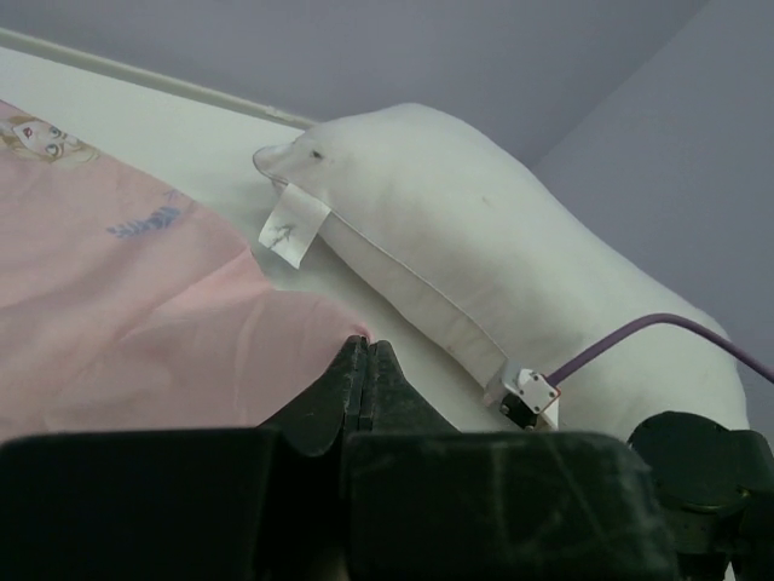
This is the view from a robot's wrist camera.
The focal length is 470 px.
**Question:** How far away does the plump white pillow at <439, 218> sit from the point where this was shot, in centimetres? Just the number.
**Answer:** 44.7

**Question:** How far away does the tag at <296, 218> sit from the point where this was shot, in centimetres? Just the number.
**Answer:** 46.0

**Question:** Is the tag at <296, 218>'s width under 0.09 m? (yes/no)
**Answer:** yes

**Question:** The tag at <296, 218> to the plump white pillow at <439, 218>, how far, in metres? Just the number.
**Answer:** 0.138

